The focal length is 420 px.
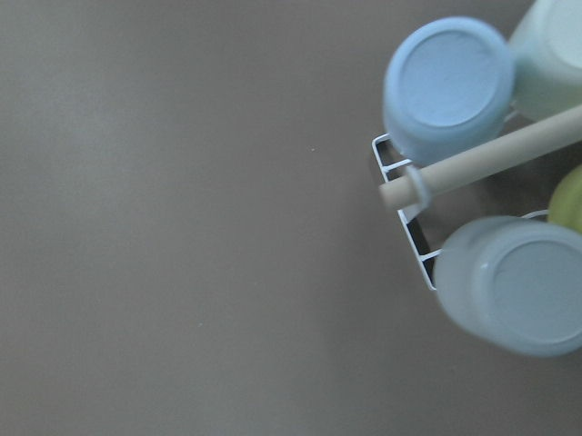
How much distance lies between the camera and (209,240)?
1.256ft

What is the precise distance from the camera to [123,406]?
39.1cm

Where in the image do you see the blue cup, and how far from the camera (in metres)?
(451,87), 0.203 metres

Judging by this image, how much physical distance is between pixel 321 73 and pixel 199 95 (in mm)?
115

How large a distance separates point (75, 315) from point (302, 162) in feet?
0.864

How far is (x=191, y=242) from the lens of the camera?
0.386 m

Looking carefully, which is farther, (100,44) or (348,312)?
(100,44)

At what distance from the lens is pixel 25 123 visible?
0.434m

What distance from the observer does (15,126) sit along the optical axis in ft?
1.430

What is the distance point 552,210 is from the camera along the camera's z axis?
243mm

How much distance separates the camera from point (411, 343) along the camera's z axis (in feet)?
1.121

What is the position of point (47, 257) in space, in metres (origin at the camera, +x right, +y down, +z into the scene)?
(-0.241, 0.037, 0.418)

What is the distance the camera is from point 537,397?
12.60 inches

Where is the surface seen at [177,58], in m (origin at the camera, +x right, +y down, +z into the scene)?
(-0.108, -0.154, 0.402)

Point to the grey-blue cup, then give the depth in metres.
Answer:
(515, 286), 0.189 metres

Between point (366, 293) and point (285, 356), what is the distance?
87 millimetres

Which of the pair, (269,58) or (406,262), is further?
(269,58)

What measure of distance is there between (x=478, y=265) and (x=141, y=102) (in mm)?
341

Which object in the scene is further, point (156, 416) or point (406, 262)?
point (156, 416)
